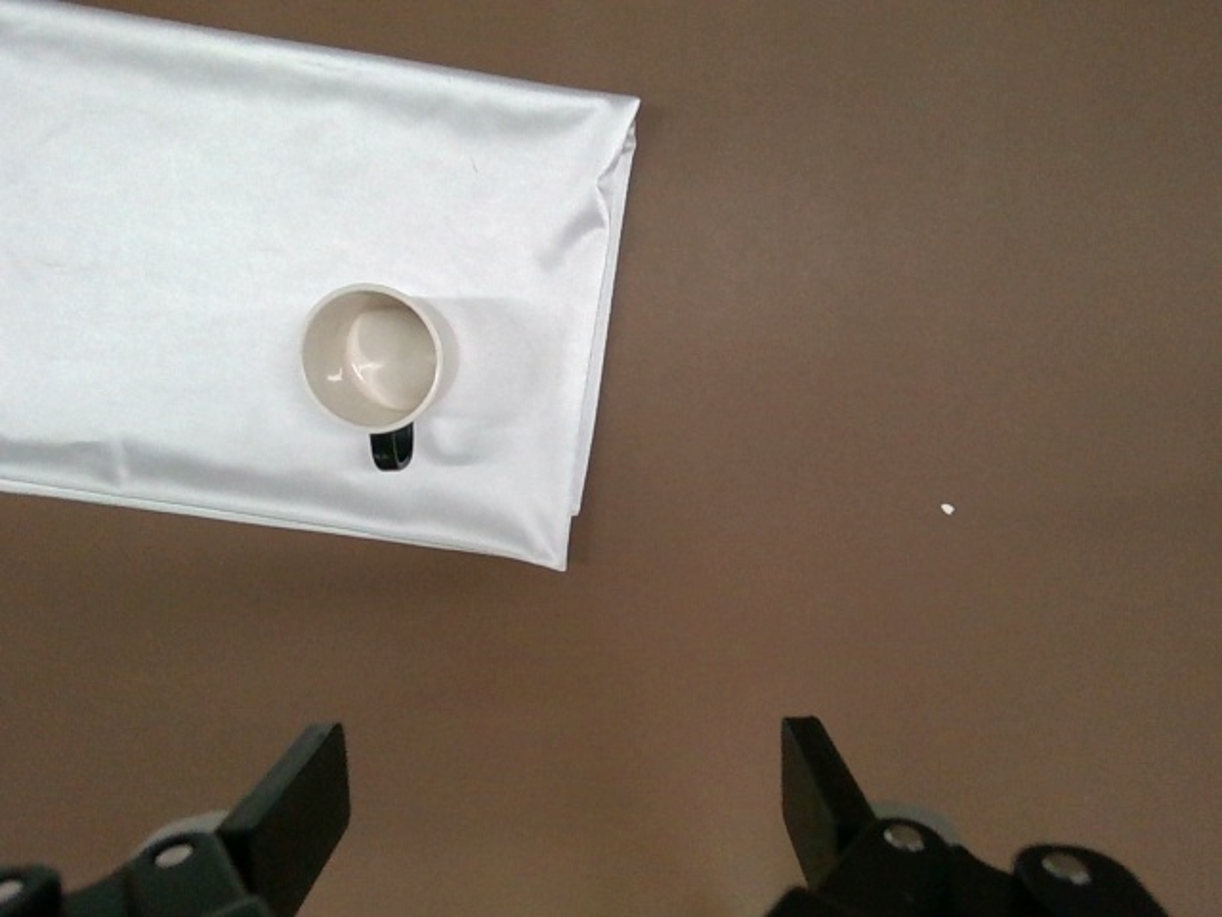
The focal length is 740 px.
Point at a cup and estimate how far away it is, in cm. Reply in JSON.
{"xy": [371, 344], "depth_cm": 55.2}
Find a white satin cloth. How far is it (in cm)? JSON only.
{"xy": [201, 180], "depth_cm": 53.3}
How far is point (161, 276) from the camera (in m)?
0.544
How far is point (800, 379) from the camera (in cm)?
56.5
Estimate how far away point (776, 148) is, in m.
0.538
